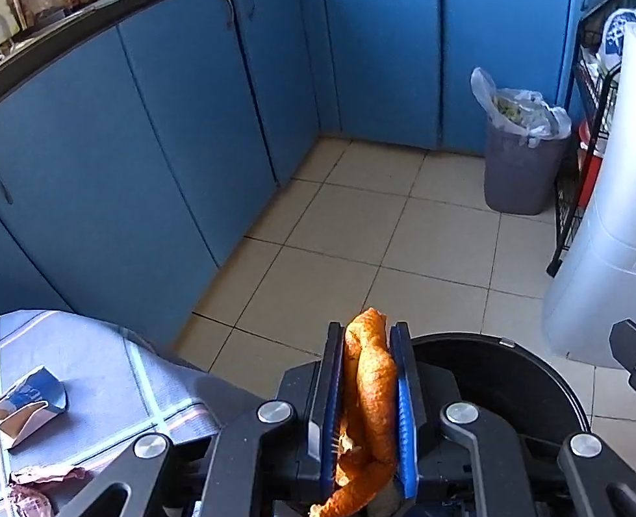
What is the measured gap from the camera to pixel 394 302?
0.99 m

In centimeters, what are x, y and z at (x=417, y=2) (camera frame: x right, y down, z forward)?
(26.9, -74.2, 96.4)

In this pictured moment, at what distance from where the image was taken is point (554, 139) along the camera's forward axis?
2.860ft

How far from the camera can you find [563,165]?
99.1cm

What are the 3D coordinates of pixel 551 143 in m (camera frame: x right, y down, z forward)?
(0.598, -0.297, 0.882)

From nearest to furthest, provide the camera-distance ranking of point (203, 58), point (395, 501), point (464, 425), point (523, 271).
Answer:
point (464, 425), point (395, 501), point (203, 58), point (523, 271)

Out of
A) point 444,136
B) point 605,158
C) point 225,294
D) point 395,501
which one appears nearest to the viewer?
point 395,501

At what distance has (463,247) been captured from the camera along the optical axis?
3.498ft

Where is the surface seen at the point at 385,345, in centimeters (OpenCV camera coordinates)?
(1.7, 2.3, 10.3)

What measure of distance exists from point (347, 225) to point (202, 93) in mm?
571

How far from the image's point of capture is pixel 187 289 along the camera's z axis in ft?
3.25

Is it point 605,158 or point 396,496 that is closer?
point 396,496

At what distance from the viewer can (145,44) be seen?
66.6 cm

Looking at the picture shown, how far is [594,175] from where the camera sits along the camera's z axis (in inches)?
26.97

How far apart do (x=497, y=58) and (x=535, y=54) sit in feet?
0.39

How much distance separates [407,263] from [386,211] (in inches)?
8.50

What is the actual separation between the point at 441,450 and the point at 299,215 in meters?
1.20

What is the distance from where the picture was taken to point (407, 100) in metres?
1.23

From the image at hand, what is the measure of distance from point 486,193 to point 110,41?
108.7 centimetres

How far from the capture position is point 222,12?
825mm

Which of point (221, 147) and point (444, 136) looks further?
point (444, 136)

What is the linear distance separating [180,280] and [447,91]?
967mm

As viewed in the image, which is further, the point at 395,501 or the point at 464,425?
the point at 395,501
